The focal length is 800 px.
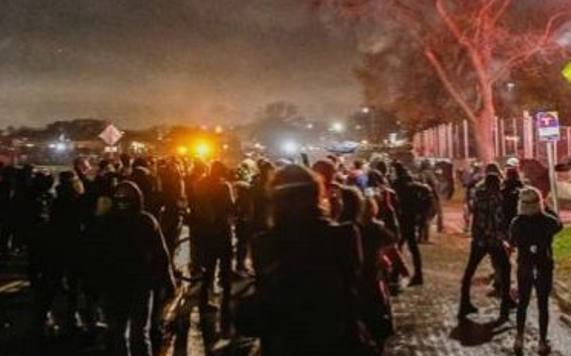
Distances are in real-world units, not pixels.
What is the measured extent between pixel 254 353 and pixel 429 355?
1.87 meters

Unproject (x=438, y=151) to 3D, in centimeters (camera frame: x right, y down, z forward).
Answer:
(998, -174, 5184)

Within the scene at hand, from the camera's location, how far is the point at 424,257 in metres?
16.6

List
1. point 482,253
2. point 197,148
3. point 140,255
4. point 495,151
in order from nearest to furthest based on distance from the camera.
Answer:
1. point 140,255
2. point 482,253
3. point 495,151
4. point 197,148

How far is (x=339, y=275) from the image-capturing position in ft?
12.6

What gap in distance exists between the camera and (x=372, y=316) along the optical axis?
4414mm

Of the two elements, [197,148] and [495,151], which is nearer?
[495,151]

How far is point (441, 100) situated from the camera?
2245 inches

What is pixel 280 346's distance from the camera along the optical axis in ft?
12.8

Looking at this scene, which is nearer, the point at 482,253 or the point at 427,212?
the point at 482,253

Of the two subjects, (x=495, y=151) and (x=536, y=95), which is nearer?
(x=495, y=151)

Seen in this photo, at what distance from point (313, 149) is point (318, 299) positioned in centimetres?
6248

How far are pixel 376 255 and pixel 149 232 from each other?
2.59 metres

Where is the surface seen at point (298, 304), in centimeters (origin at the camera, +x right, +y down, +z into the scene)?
(7, 59, 383)

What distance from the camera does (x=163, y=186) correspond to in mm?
13697

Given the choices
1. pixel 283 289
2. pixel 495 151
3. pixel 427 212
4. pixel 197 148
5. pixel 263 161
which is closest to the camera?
pixel 283 289

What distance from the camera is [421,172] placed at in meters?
19.9

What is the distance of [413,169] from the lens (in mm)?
23607

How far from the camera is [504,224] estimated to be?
995 centimetres

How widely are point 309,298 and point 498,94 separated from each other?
51.5 m

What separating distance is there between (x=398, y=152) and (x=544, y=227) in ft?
77.0

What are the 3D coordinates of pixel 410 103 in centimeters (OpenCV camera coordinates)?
(875, -520, 5553)

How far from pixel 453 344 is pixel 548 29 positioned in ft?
90.4
